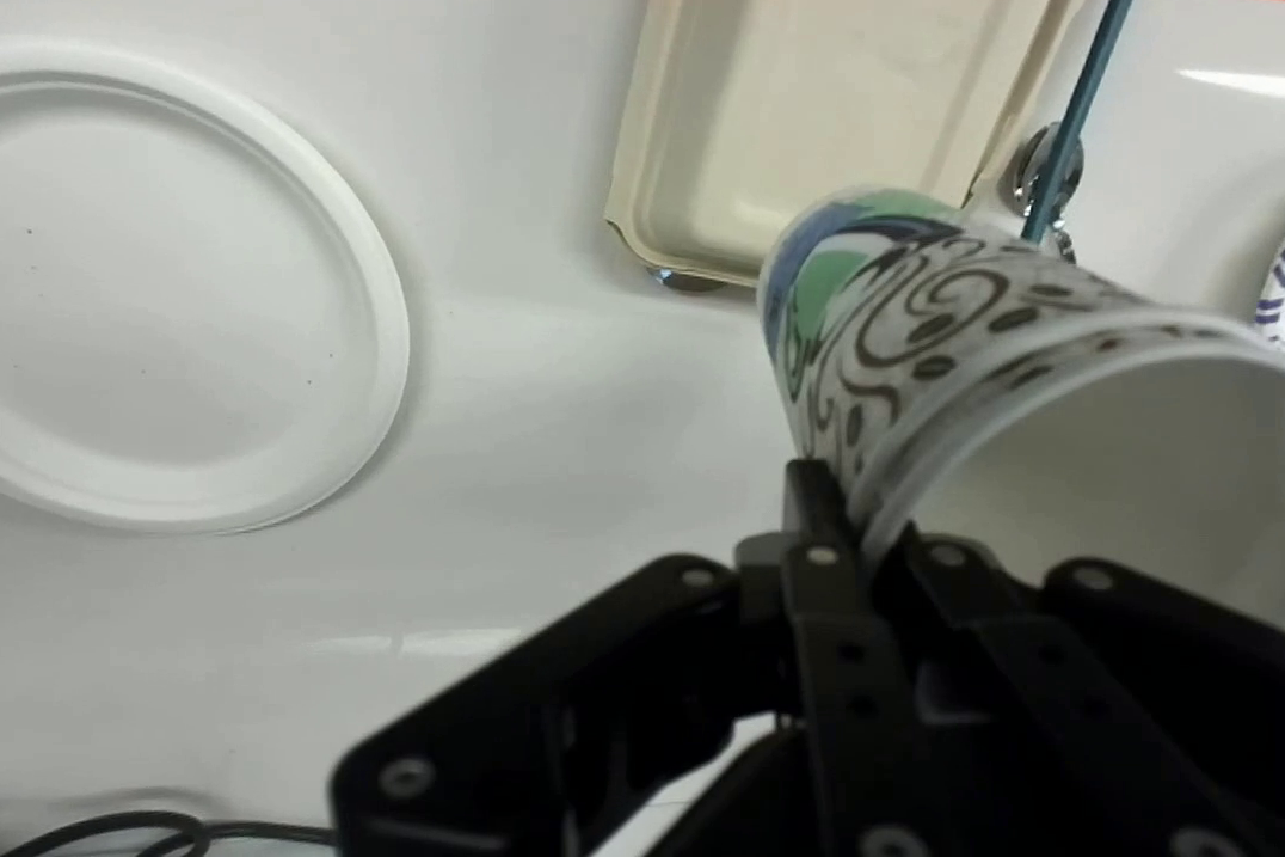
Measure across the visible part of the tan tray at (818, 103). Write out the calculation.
Actual span ≈ 14.6 cm
Opposite edges: (618, 141), (998, 141)
Span in the image = 998 − 618 = 380 px
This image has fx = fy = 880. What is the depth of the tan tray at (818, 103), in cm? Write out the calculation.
Distance from the camera = focal length × actual span / span in the image = 880 × 14.6 / 380 = 33.8 cm
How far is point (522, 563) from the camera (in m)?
0.495
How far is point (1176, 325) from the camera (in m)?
0.135
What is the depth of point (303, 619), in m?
0.495
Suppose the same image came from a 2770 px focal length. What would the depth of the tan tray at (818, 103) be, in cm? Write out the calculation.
Distance from the camera = focal length × actual span / span in the image = 2770 × 14.6 / 380 = 106.4 cm
